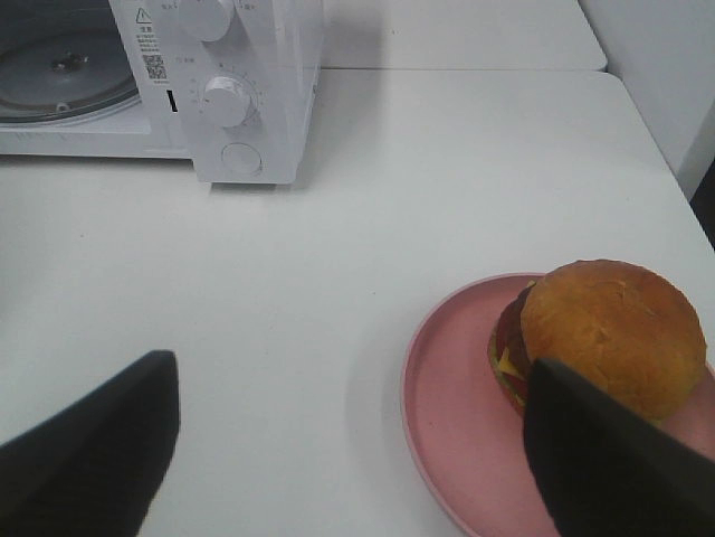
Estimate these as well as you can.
To center the gripper on the pink plate seen at (458, 404), go left or right?
1: right
2: left
Answer: 1: right
do i go right to grab the burger seen at (609, 329)?
1: Yes
2: No
Answer: 1: Yes
In the direction the gripper is pointing, how far off is the burger seen at (609, 329)?
1: 29 centimetres
2: 16 centimetres
Answer: 2: 16 centimetres
How far forward is the pink plate seen at (458, 404), measured from the fingertips along where the gripper points?
1: 20 centimetres
2: 39 centimetres
Answer: 1: 20 centimetres
